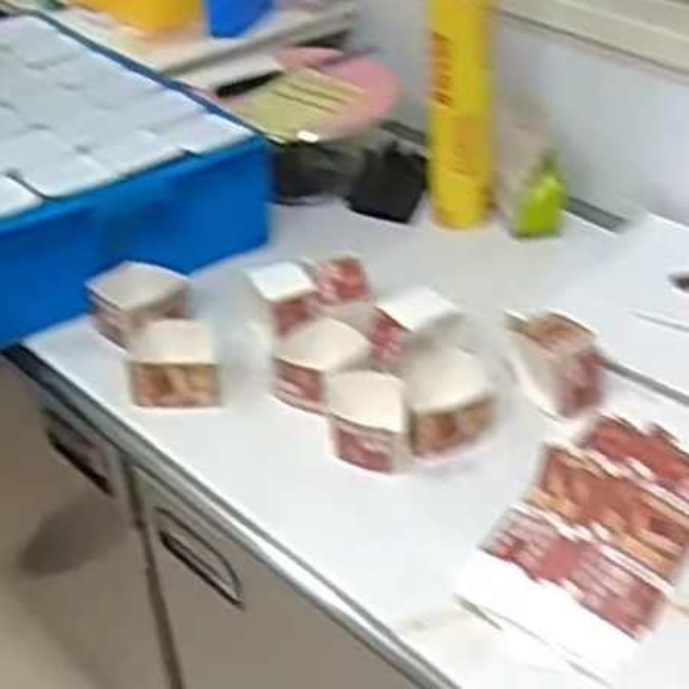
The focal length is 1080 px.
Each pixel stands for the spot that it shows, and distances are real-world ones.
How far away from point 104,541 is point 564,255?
116.3 centimetres

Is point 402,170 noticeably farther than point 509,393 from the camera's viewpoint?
Yes

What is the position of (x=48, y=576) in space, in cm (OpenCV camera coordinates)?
(-56.9, 45.2, 212.0)

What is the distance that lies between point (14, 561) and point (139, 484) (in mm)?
1011

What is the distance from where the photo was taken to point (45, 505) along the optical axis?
2.16 meters

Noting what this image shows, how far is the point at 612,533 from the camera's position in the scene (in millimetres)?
981

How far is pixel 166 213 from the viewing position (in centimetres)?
141.0

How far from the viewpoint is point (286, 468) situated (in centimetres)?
115.3

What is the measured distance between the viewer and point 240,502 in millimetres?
1163

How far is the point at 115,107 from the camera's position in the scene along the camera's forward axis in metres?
1.52

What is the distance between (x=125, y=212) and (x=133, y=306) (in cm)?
11.9

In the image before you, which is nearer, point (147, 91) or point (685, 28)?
point (685, 28)

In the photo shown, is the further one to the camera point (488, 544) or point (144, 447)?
point (144, 447)

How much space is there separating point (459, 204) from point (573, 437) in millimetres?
489

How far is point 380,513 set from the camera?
3.586 ft

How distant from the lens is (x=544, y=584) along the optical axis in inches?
36.67

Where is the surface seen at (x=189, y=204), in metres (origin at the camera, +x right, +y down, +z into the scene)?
(-0.194, -0.174, 1.422)

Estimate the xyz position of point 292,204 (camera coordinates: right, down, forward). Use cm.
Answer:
(-7.0, -19.2, 155.1)

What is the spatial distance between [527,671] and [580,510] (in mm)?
181

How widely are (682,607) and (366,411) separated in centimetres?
39.4

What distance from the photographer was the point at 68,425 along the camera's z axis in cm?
132.8

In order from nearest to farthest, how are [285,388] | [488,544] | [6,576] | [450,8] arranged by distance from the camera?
[488,544]
[285,388]
[450,8]
[6,576]

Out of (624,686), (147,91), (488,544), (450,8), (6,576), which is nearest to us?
(624,686)
